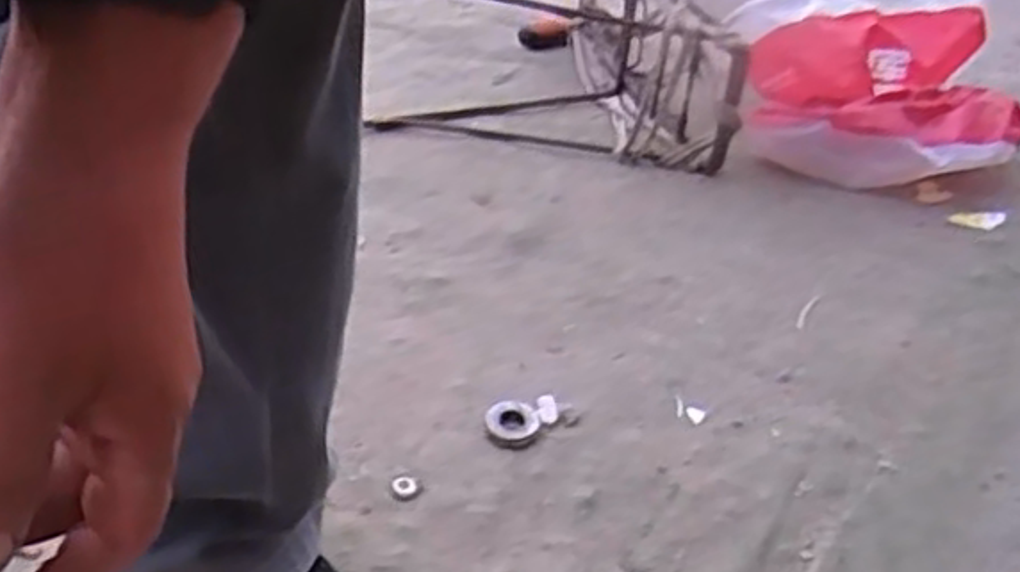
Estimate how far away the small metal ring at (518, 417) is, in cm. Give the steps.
Edge pixels: (483, 423), (564, 412)
Real size: about 6.0 cm
Apparent size = sqrt((564 - 483)^2 + (423 - 412)^2) = 82 px
Focal length: about 1120 px
Depth = focal length * real size / apparent size = 1120 * 6.0 / 82 = 82.0 cm
